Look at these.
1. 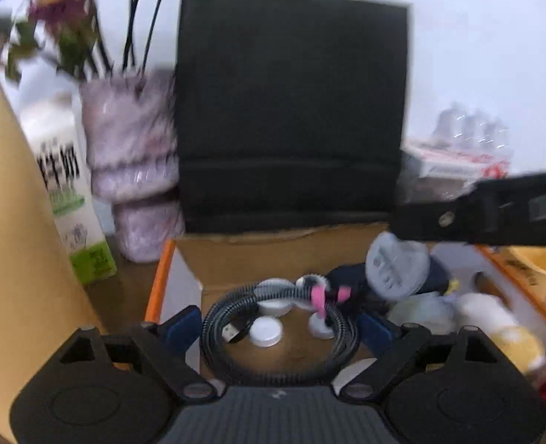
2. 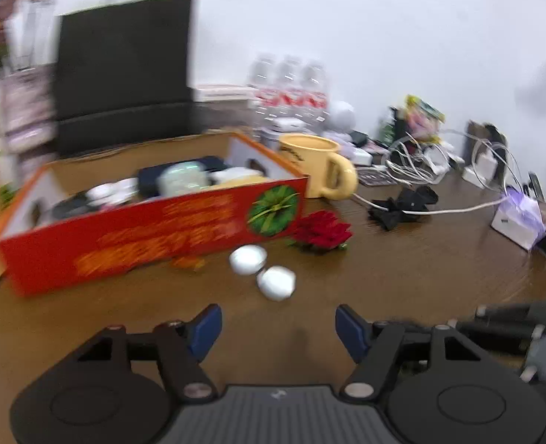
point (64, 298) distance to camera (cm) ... 19.1
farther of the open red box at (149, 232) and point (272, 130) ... point (272, 130)
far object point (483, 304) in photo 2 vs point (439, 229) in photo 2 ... point (439, 229) in photo 2
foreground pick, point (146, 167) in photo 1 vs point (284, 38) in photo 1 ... point (284, 38) in photo 1
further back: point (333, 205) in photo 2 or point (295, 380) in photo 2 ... point (333, 205) in photo 2
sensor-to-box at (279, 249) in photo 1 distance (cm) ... 27.2
